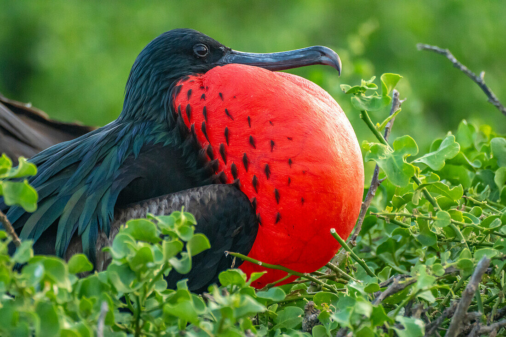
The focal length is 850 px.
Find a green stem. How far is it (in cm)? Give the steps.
Position in the image: (284, 270)
Opposite edges: (226, 251), (337, 292)
Size in pixels = √((337 − 226)² + (292 − 251)²) = 118 px
Physical size ≈ 10.0 cm
Depth = focal length × physical size / size in pixels = 850 × 10.0 / 118 = 72.0 cm
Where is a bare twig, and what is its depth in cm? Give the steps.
Position in the image: (372, 186)
Opposite edges: (338, 265), (398, 92)
Size in pixels = √((398 − 338)² + (265 − 92)²) = 183 px
Physical size ≈ 17.2 cm
Depth = focal length × physical size / size in pixels = 850 × 17.2 / 183 = 79.9 cm
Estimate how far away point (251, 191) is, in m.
0.75
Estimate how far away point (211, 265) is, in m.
0.76
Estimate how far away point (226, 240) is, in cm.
75.8
